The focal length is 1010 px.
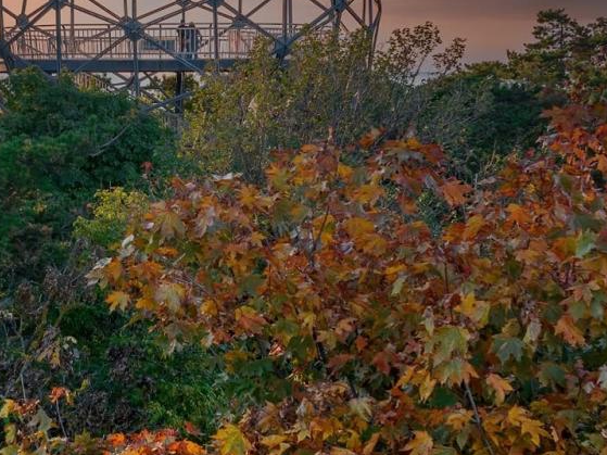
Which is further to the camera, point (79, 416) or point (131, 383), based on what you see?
point (131, 383)

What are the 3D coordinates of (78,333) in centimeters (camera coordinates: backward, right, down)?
(-1373, -308, 147)

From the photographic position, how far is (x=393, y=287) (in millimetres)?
5485

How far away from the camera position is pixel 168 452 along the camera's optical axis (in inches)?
237

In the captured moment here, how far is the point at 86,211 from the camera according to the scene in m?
17.9

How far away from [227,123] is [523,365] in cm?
1225

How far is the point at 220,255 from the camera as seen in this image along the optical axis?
6.31 metres

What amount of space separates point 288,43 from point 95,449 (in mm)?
20865

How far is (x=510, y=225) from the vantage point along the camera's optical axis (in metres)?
6.15

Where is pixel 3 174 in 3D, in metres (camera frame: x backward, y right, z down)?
(-16.44, -5.00, -0.88)

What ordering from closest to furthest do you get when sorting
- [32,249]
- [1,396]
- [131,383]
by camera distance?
[1,396] → [131,383] → [32,249]

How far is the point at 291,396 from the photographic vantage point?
622cm

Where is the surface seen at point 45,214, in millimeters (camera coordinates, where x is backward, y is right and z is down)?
(-17132, -4464, -213)

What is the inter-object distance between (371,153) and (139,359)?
5.97m

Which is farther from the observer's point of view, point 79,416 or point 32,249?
point 32,249

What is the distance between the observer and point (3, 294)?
47.3 feet

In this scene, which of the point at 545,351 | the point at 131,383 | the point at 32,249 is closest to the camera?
the point at 545,351

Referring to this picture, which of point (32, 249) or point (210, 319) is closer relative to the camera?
point (210, 319)

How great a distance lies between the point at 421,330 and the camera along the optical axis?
5.66 m

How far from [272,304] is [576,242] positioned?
1.81 meters

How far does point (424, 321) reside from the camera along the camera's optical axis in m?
5.29

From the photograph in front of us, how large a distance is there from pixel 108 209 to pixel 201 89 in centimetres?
669

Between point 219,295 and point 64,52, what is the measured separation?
20650 mm
